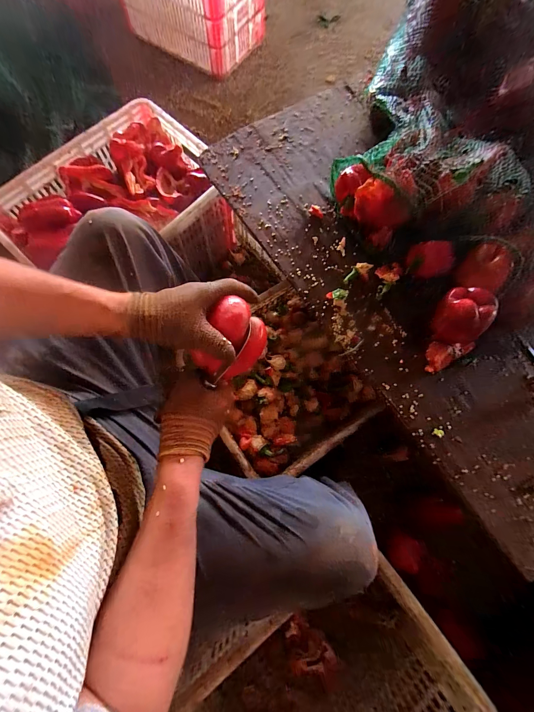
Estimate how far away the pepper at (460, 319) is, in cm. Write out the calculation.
Endpoints: (433, 316), (496, 316)
Physical size ≈ 11.5 cm
Apparent size = 496 - 433 = 63 px
Focal length ≈ 280 px
Distance = focal length · physical size / apparent size = 280 · 11.5 / 63 = 51.1 cm
